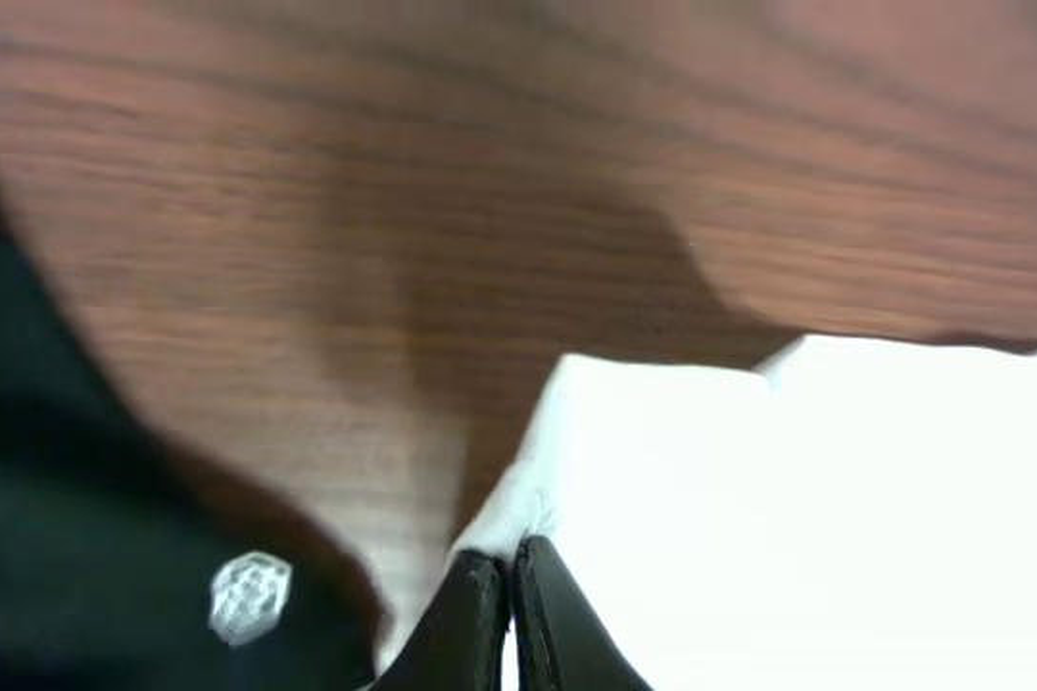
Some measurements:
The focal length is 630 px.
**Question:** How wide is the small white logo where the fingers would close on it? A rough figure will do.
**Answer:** It's about 2 cm across.

